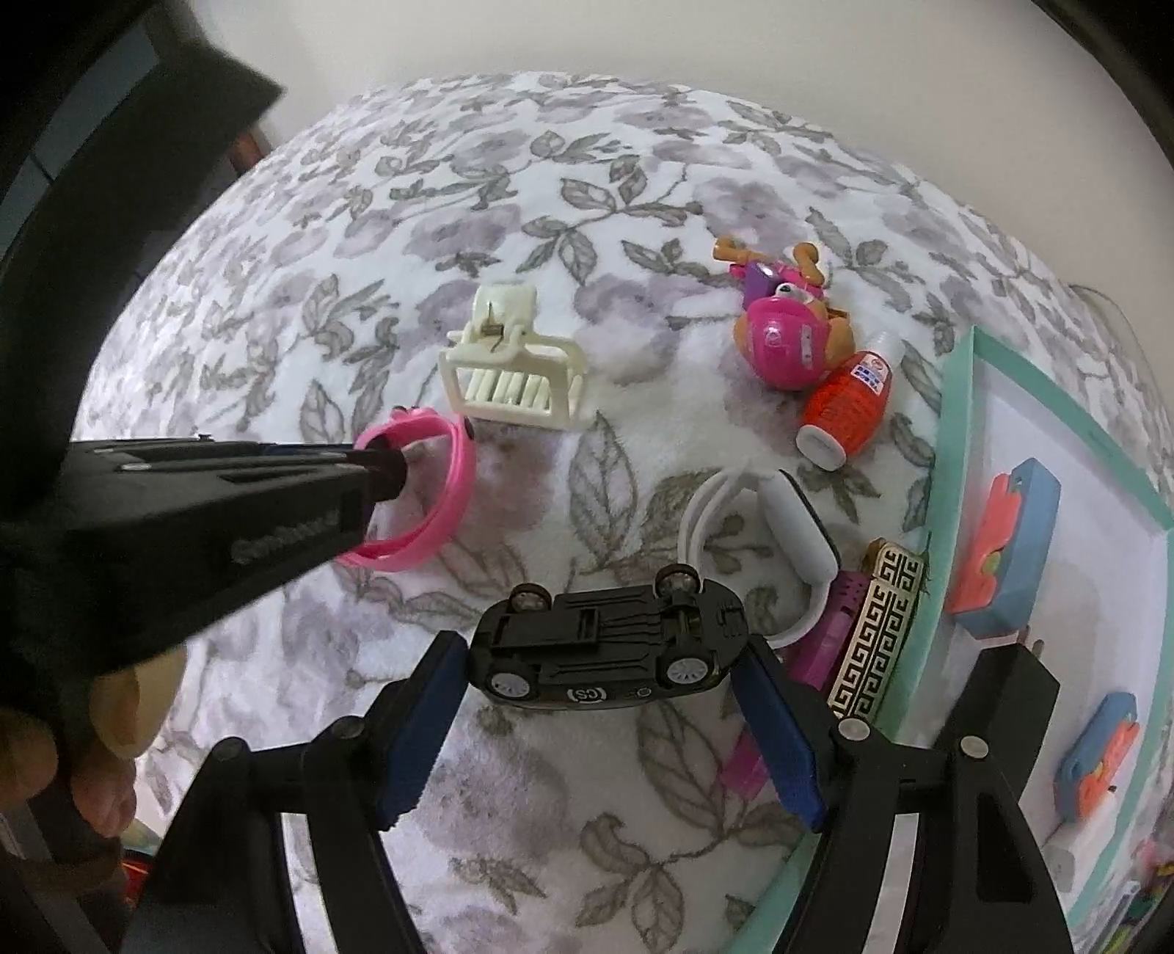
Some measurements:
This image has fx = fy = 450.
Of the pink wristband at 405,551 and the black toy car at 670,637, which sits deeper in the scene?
pink wristband
